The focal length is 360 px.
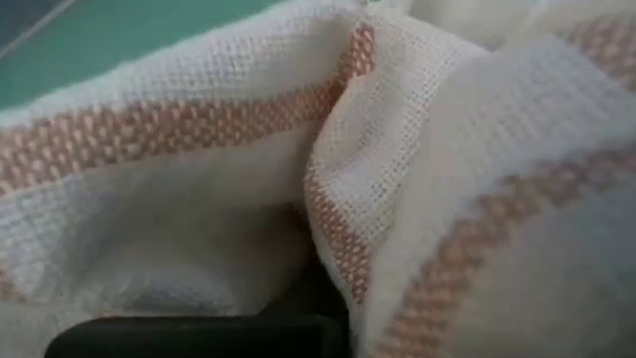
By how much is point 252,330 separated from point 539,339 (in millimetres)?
28

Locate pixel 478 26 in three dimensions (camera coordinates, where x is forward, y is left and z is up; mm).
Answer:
(104, -47, 45)

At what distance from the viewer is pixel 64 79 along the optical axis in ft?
0.43

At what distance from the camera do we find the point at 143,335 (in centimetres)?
3.6

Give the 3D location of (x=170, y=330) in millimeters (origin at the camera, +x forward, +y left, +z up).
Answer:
(36, 14, -15)

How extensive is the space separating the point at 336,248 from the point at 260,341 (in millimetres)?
36

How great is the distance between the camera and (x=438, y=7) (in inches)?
4.18

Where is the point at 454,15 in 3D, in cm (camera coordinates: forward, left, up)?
(10.5, -4.0, 4.8)

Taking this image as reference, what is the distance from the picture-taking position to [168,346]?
36mm

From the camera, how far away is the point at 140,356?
0.121ft

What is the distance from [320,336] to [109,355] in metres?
0.02

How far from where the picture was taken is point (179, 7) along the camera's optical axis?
12.5 cm

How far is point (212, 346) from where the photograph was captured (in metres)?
0.04

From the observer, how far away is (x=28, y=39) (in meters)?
0.13

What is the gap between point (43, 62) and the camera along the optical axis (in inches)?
5.19
